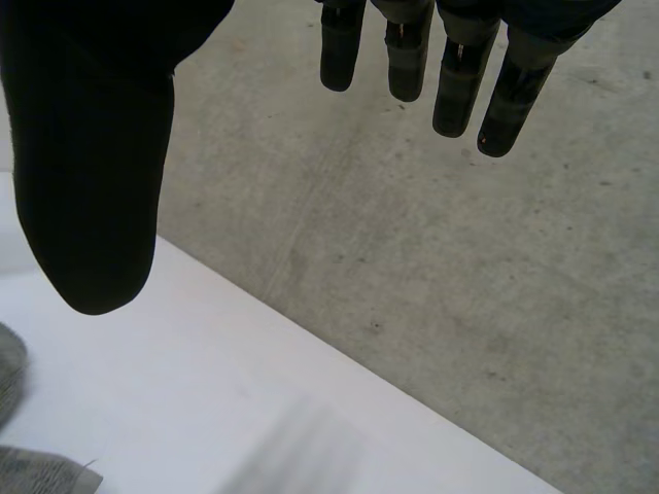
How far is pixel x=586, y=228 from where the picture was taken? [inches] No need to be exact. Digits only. 24
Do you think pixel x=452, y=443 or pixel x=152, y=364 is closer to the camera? pixel x=152, y=364
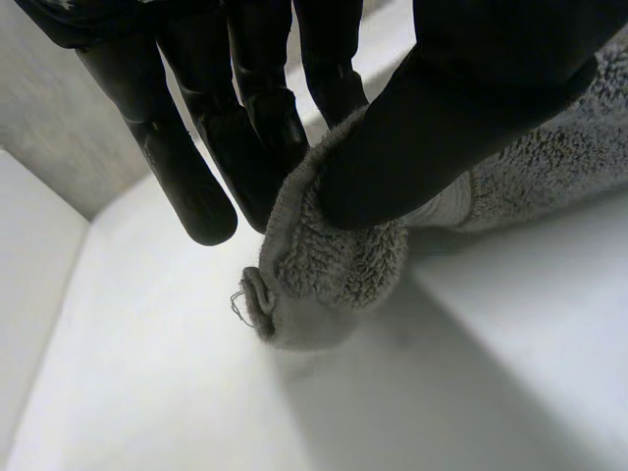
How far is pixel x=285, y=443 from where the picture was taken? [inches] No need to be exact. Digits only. 7
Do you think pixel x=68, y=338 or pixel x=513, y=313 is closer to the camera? pixel x=513, y=313
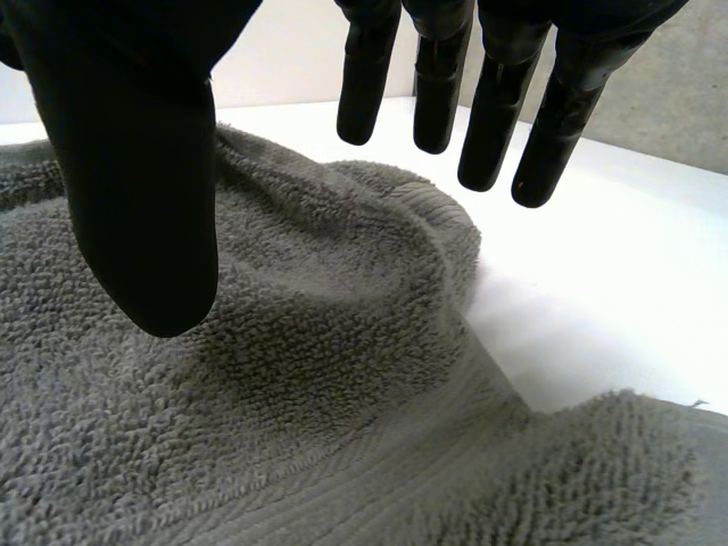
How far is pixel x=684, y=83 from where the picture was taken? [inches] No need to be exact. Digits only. 21
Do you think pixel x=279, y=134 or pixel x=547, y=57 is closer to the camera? pixel x=279, y=134
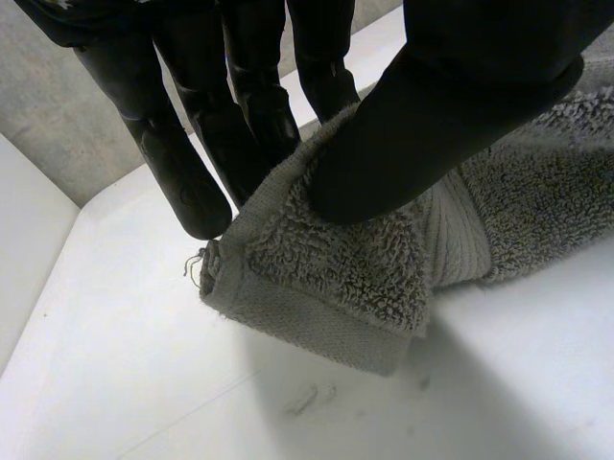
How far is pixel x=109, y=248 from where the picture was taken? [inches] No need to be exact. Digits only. 17
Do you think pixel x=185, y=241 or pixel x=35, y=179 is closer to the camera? pixel x=185, y=241
